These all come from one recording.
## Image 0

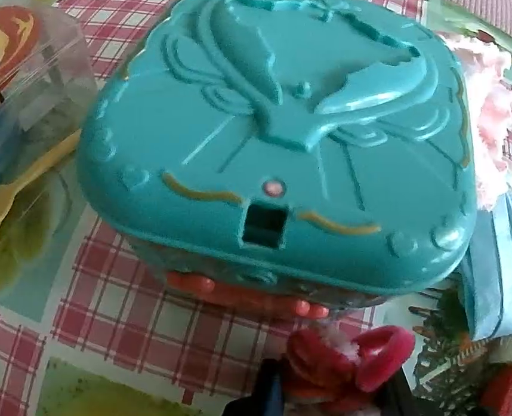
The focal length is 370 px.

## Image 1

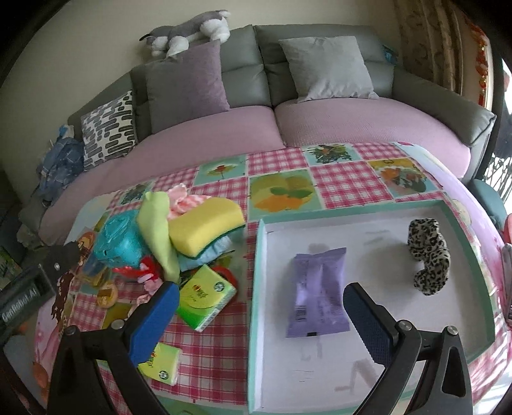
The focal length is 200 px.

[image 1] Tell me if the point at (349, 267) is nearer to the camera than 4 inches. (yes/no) no
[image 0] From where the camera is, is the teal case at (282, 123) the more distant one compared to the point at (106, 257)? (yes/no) no
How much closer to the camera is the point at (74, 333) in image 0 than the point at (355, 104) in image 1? 19 inches
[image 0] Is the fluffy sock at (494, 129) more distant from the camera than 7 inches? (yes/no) no
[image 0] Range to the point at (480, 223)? 5 inches
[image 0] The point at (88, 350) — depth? 5 inches
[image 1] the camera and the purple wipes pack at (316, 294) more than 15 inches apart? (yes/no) no
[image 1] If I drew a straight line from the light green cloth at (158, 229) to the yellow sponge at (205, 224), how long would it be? 2 inches
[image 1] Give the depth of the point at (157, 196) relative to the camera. 8 inches
